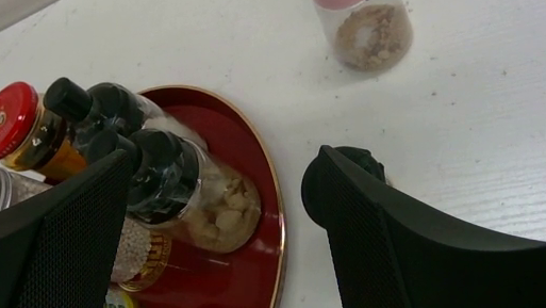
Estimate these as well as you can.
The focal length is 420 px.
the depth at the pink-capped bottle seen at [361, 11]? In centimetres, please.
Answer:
27.9cm
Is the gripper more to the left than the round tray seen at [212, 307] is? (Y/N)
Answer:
N
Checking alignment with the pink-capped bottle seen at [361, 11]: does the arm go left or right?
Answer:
Right
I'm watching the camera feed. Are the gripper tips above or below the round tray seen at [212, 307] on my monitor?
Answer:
Above
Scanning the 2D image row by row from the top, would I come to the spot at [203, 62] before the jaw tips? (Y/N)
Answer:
Y
